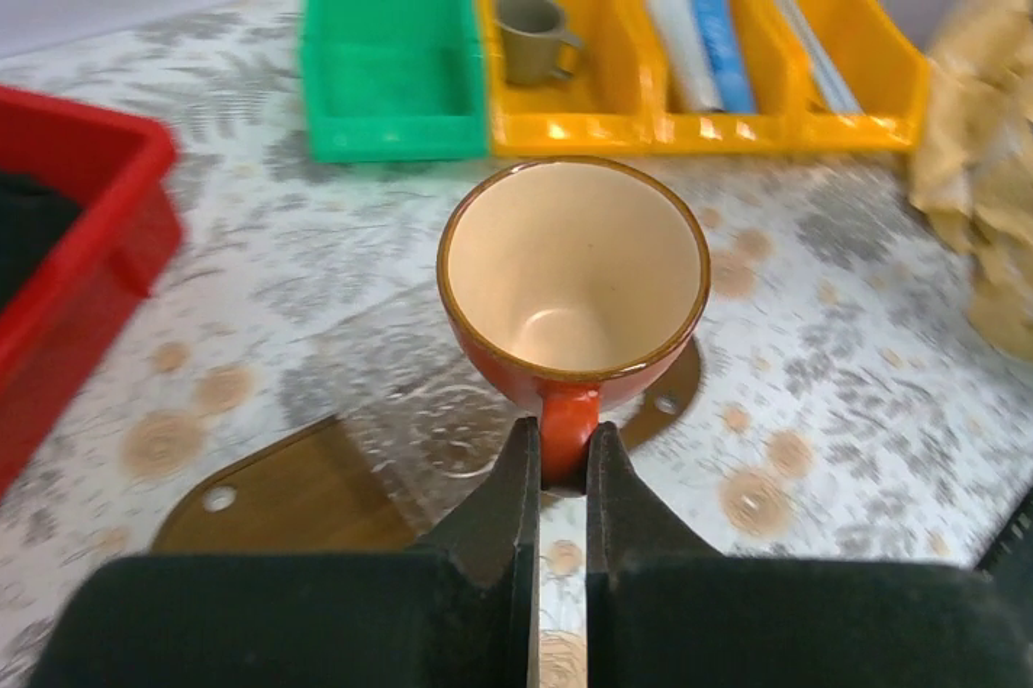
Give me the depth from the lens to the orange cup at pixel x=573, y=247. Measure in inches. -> 6.5 inches
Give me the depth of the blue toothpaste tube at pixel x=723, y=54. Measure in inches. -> 20.5 inches
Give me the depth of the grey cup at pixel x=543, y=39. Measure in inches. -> 19.2 inches
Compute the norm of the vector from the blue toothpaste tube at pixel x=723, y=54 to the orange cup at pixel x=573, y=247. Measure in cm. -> 43.6 centimetres
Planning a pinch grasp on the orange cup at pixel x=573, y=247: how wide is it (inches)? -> 2.4 inches
